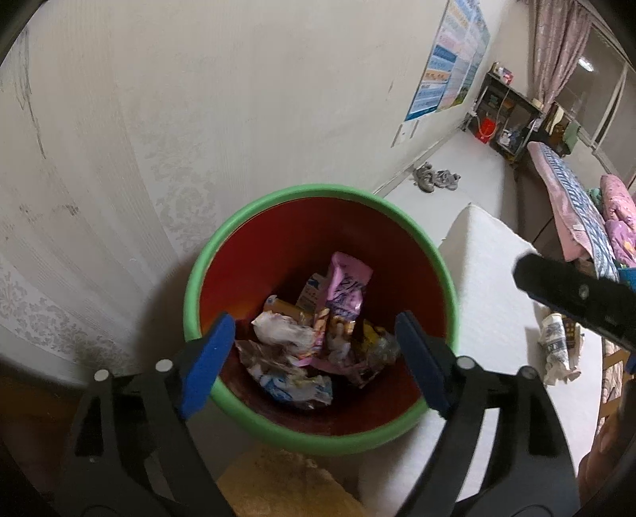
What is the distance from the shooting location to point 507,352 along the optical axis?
0.22 m

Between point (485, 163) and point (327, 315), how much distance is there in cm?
207.4

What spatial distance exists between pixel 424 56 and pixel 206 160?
1.995ft

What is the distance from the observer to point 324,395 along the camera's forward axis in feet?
0.91

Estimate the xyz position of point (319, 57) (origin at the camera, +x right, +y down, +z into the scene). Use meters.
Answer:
(0.003, -0.255, 0.245)

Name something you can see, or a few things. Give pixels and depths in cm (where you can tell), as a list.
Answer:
- pale wall (199, 100): 17.9 cm
- poster (449, 52)
- pink wrapper (350, 290): 29.9 cm
- bin (254, 211): 23.8 cm
- blue-and-white packet (302, 388): 27.8 cm

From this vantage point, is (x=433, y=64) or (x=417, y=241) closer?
(x=417, y=241)

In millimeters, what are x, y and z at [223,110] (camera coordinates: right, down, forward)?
(-97, -148, 211)

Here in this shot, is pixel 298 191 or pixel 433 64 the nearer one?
pixel 298 191

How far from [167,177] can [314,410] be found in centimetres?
32.7

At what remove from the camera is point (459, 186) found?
123.6cm

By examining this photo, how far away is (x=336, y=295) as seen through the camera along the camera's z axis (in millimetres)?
297

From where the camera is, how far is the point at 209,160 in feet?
0.80

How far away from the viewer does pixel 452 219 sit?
1.04 m

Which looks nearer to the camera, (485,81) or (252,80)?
(252,80)

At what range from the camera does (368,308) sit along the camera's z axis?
1.061 ft

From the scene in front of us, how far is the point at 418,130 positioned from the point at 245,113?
839mm

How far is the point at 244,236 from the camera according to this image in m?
0.24
